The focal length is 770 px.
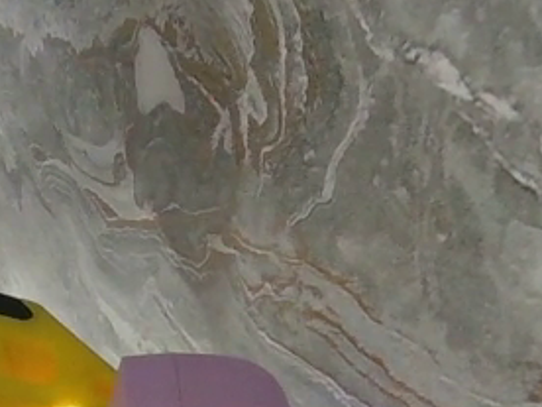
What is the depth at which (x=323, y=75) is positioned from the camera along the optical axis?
0.112 meters

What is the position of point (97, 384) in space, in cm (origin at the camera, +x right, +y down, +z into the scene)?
(-3.1, 3.2, 13.3)

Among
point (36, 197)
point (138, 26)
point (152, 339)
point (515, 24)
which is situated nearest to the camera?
point (515, 24)

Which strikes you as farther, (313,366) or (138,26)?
(138,26)

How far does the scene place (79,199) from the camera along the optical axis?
21.3cm

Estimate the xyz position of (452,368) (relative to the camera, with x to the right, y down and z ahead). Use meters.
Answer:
(0.023, 0.021, 0.102)

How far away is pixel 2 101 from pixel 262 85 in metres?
0.165

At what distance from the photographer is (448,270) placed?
0.099 m

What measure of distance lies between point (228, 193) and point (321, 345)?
0.033 m

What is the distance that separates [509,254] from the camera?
91mm

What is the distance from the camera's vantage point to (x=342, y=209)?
0.374 ft

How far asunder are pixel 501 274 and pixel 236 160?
0.187ft

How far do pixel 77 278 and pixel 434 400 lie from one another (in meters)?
0.149

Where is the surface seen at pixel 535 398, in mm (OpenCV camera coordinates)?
(30, 22, 92)

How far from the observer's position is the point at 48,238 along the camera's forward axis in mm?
249

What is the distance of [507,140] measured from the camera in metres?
0.088

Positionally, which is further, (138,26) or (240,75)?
(138,26)

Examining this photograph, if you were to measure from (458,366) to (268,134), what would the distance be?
0.048m

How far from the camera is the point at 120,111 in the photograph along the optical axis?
175 mm

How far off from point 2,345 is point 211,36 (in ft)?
0.217

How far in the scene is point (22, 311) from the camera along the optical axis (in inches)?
5.51

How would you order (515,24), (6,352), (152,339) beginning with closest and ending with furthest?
(515,24), (6,352), (152,339)
